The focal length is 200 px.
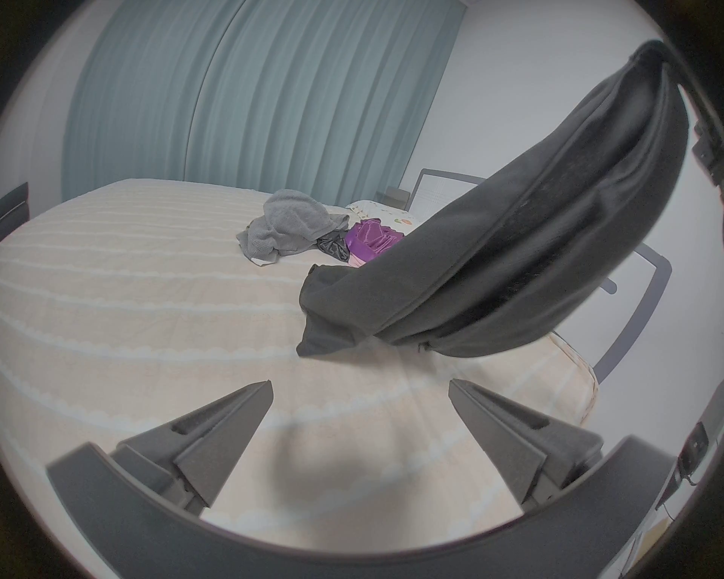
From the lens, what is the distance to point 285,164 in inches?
48.16

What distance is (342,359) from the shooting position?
0.23 m

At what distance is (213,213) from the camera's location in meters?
0.50

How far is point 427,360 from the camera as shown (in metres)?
0.27

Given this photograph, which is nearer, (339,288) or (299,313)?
(339,288)

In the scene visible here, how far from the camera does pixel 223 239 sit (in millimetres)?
373

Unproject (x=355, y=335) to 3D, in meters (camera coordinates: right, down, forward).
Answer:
(-0.006, 0.045, 0.189)

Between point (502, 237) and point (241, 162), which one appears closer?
point (502, 237)

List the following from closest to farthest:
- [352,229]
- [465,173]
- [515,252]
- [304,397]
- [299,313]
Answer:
1. [515,252]
2. [304,397]
3. [299,313]
4. [352,229]
5. [465,173]

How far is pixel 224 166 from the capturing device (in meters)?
1.07

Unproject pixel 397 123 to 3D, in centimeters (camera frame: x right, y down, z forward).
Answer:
(29.3, -135.6, 128.2)

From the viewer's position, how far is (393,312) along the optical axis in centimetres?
14.9

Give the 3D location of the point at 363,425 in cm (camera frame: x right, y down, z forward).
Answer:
(0.2, 13.0, 16.4)

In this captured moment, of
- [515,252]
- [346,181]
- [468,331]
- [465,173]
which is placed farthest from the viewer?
[346,181]

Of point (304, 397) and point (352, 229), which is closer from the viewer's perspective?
point (304, 397)

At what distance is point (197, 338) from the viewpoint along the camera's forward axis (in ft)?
0.57

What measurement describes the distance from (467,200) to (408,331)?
0.12 m

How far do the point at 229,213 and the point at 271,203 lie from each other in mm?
268

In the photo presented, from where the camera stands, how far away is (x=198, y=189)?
28.03 inches

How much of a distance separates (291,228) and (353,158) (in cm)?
133.3

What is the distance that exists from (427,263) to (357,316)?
7.8cm

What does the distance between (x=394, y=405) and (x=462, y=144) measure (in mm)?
1412

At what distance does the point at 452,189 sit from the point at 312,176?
3.296 ft
